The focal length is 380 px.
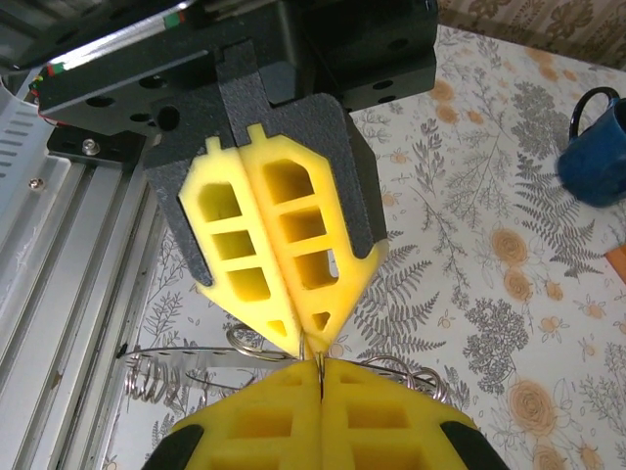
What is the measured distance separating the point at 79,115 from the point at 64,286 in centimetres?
22.0

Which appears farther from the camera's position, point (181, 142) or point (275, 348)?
point (275, 348)

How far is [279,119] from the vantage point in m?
0.084

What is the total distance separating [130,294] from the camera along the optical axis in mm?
282

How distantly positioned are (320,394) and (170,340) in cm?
22.8

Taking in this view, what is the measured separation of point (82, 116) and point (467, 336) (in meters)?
0.314

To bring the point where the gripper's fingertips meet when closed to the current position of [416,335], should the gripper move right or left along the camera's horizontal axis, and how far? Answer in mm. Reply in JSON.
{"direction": "right", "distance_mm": 81}

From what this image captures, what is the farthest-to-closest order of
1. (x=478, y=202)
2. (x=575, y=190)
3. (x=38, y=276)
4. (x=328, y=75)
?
(x=575, y=190) → (x=478, y=202) → (x=38, y=276) → (x=328, y=75)

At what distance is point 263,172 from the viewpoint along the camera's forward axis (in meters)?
0.089

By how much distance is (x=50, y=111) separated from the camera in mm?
96

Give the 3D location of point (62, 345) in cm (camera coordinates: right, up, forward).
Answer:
(-17.2, -7.5, 25.5)

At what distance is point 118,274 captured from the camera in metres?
0.286

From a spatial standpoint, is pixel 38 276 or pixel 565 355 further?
pixel 565 355

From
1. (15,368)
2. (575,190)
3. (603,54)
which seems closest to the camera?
(15,368)

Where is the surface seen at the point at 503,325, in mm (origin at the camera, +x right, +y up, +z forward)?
(165, -80, 333)

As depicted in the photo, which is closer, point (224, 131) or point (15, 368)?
point (224, 131)

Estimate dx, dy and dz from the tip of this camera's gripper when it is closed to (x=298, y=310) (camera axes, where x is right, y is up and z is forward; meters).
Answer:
(-0.006, 0.015, 0.009)

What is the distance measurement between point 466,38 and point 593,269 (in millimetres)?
360

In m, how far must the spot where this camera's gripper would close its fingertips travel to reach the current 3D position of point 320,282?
0.025

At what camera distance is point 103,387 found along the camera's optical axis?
0.251 metres

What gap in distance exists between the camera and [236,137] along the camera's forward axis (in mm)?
87

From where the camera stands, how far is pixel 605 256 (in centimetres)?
39.8

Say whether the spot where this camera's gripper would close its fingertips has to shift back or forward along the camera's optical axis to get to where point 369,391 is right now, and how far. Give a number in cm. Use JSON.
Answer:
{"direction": "back", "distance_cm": 2.0}

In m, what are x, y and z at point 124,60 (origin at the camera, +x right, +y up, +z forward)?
(-0.046, 0.042, 0.091)

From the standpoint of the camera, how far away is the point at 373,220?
9.4cm

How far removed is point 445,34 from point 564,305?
1.301ft
